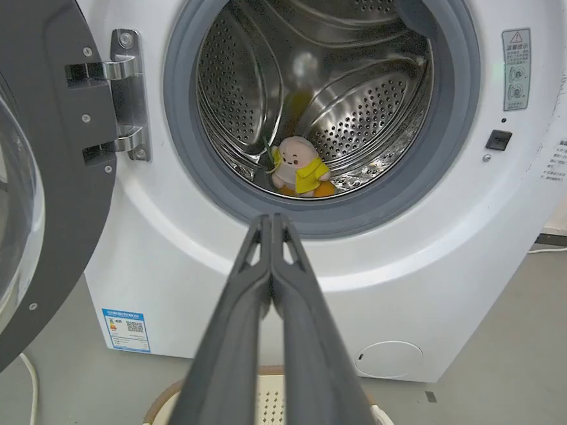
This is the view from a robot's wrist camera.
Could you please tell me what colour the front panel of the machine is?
White
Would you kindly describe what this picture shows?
A gripper points towards an open front-loading washing machine with a small plush toy inside its metal drum, and a light-coloured basket sits on the floor below.
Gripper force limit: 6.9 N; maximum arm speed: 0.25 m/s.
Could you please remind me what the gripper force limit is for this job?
The gripper force limit is 6.9 N.
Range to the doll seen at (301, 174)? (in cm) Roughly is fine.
58
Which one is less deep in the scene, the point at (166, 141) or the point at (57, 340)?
point at (166, 141)
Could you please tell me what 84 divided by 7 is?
12
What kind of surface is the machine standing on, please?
It is standing on a plain grey floor.
